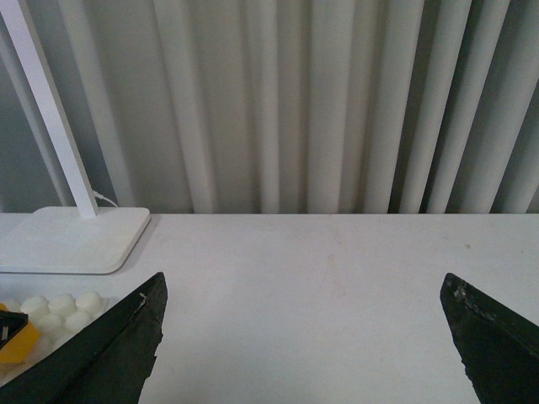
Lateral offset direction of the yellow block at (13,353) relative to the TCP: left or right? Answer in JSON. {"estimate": "left"}
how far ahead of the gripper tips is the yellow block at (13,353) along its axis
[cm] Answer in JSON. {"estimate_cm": 11.6}
